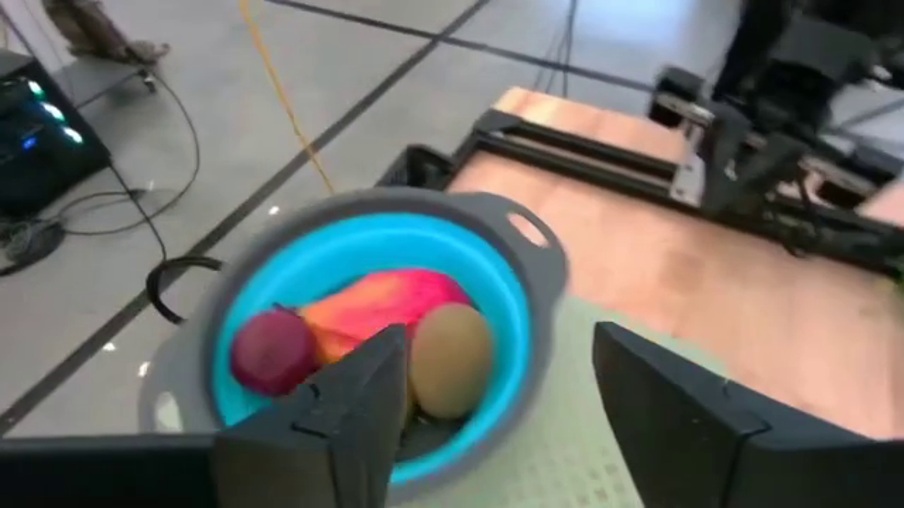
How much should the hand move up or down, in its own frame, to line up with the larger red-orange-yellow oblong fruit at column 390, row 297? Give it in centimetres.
The up/down move of the end effector in its own frame that lines it up with the larger red-orange-yellow oblong fruit at column 390, row 297 is 6.6 cm down.
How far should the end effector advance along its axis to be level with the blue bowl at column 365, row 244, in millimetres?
In the pointing direction, the distance still to close between the jaws and the blue bowl at column 365, row 244 is 212 mm.
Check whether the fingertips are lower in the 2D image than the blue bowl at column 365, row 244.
Yes.
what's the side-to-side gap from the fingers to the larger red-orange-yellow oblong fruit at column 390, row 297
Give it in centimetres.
The arm's lateral step to align the jaws with the larger red-orange-yellow oblong fruit at column 390, row 297 is 5.2 cm to the left.
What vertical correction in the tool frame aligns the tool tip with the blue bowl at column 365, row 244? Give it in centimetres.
The TCP, moving up or down in the gripper's own frame to center on the blue bowl at column 365, row 244, needs to go 4.6 cm down.
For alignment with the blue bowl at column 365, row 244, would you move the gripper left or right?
Relative to my fingers, the blue bowl at column 365, row 244 is on my left.
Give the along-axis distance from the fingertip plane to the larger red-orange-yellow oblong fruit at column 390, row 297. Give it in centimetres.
The axial distance from the jaws to the larger red-orange-yellow oblong fruit at column 390, row 297 is 16.8 cm.
